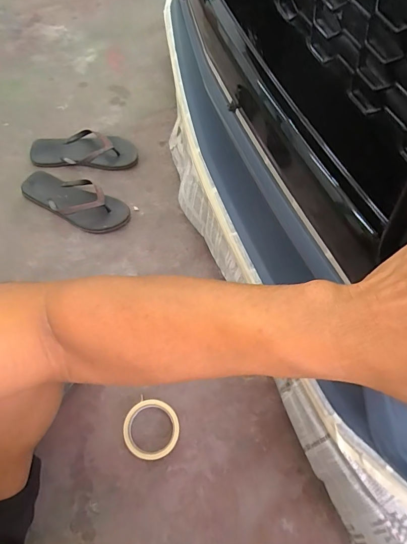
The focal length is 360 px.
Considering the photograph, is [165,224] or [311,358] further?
[165,224]

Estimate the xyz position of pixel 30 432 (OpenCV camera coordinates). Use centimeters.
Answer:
(-17.2, 15.8, 35.4)

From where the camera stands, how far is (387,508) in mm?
475

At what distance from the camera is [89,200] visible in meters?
0.828

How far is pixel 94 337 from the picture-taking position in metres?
0.248

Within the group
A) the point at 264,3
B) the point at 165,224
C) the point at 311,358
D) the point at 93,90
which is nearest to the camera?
the point at 311,358

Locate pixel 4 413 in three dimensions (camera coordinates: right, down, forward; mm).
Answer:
(-179, 127, 319)

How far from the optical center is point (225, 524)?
1.981ft

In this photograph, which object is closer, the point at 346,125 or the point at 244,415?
the point at 346,125

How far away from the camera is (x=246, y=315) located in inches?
8.80

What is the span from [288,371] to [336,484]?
0.417 meters

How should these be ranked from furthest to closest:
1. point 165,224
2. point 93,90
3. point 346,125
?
1. point 93,90
2. point 165,224
3. point 346,125

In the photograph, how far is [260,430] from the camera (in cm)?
65.5

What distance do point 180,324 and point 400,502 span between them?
42.9 centimetres

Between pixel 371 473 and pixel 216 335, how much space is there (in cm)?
39.1

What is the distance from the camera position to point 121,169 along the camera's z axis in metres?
0.898

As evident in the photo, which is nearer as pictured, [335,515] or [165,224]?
[335,515]

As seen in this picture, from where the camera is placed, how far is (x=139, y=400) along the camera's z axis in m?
0.662

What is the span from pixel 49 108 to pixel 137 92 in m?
0.251

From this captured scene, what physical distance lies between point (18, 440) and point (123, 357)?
19.2 centimetres

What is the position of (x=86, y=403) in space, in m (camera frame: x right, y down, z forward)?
(-0.216, 0.241, 0.662)

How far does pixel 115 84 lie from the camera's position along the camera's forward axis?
3.372ft

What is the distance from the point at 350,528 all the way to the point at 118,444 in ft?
1.251
